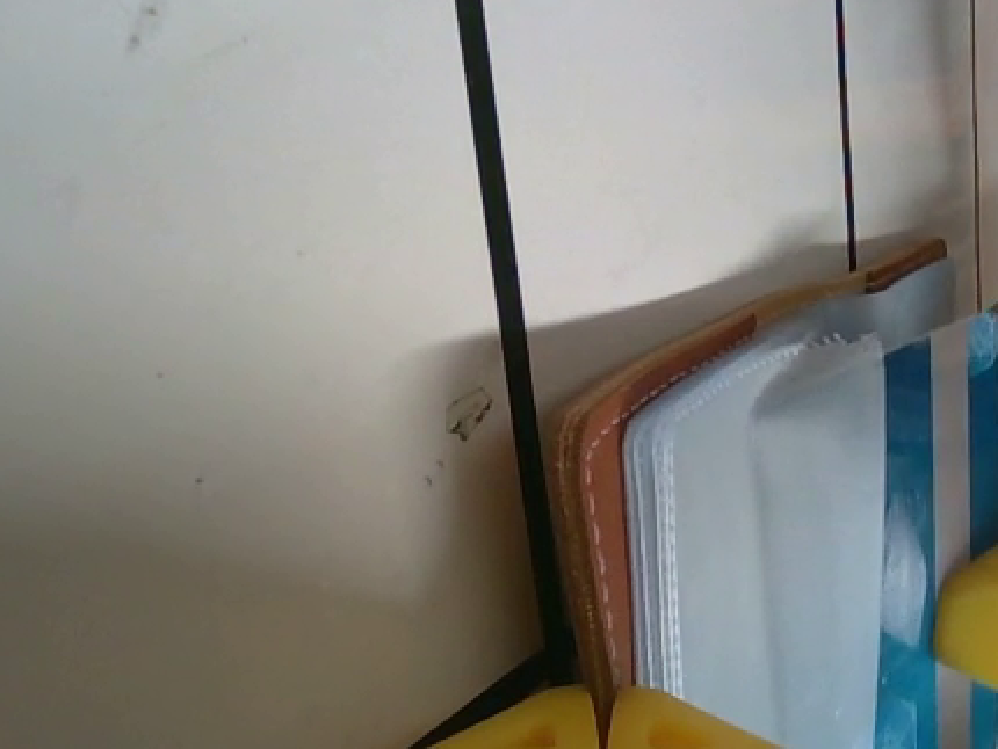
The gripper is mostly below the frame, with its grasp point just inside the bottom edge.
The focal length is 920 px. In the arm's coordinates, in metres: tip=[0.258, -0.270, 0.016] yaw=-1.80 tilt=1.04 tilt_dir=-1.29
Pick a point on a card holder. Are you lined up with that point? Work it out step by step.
Card holder: pixel (595, 469)
Where the gripper would land if lowered straight down: (530, 716)
Offset right in the image ≈ -0.003 m
Offset up in the image ≈ 0.028 m
Image right, in the arm's axes = (cos(yaw), sin(yaw)) = (cos(-1.80), sin(-1.80)) = (-0.227, -0.974)
Image up, in the arm's axes = (-sin(yaw), cos(yaw)) = (0.974, -0.227)
Move = offset right × image right + offset up × image up = -0.003 × (-0.227, -0.974) + 0.028 × (0.974, -0.227) = (0.028, -0.003) m
Target = tip + move = (0.258, -0.270) + (0.028, -0.003) = (0.286, -0.273) m
Length of the move = √(0.028² + (-0.003)²) = 0.028 m
Lined up (within 0.02 m)? 0.028 ≥ 0.02, so no
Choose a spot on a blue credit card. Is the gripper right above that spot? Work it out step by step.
Blue credit card: pixel (941, 539)
Where the gripper would land if lowered straight down: (530, 716)
Offset right in the image ≈ 0.075 m
Offset up in the image ≈ 0.010 m
Image right, in the arm's axes = (cos(yaw), sin(yaw)) = (cos(-1.80), sin(-1.80)) = (-0.227, -0.974)
Image up, in the arm's axes = (-sin(yaw), cos(yaw)) = (0.974, -0.227)
Move = offset right × image right + offset up × image up = 0.075 × (-0.227, -0.974) + 0.010 × (0.974, -0.227) = (-0.007, -0.075) m
Target = tip + move = (0.258, -0.270) + (-0.007, -0.075) = (0.251, -0.345) m
Length of the move = √((-0.007)² + (-0.075)²) = 0.075 m
Lined up (within 0.02 m)? 0.075 ≥ 0.02, so no
